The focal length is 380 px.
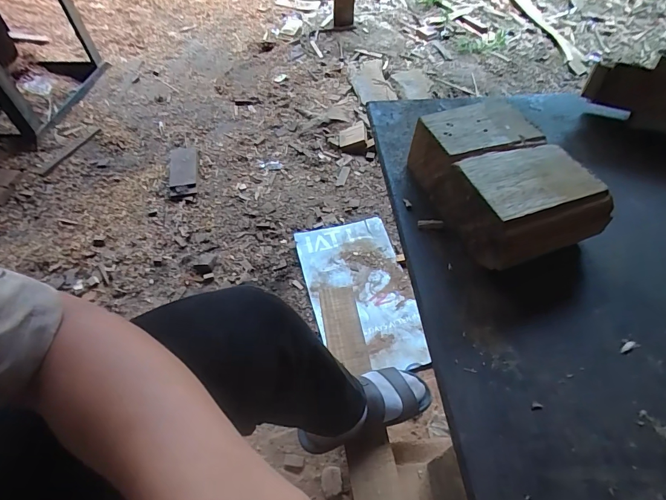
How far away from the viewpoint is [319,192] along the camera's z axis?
1.52 meters

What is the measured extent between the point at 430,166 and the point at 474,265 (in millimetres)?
70

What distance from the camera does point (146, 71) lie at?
224.5 centimetres

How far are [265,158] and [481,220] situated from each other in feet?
5.11

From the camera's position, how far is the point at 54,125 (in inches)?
69.56

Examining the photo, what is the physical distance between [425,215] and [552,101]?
0.648 feet

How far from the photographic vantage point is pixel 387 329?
1.14 meters

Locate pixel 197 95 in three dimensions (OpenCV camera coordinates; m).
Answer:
(-0.737, -0.845, 2.061)

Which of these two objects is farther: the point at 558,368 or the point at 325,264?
the point at 325,264

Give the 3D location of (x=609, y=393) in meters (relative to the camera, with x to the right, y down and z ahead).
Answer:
(0.126, 0.065, 0.173)

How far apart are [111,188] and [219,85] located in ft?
2.97

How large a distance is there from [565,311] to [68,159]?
2026 mm

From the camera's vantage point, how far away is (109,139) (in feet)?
5.81

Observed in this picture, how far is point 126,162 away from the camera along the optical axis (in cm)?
168.1

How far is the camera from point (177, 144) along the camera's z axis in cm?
170.8

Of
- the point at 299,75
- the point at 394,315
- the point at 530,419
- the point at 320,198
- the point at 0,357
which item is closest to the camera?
the point at 530,419

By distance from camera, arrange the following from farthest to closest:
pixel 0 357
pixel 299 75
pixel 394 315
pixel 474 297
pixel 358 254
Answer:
pixel 299 75 > pixel 358 254 > pixel 394 315 > pixel 0 357 > pixel 474 297

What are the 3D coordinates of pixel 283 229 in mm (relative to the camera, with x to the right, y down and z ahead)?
(-181, -77, 1387)

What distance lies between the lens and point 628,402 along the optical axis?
6.70 inches

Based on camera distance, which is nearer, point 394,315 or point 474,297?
point 474,297

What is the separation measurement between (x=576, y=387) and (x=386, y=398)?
60.9cm

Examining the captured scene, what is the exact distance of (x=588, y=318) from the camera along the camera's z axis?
19.4 cm

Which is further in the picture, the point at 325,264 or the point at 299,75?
the point at 299,75
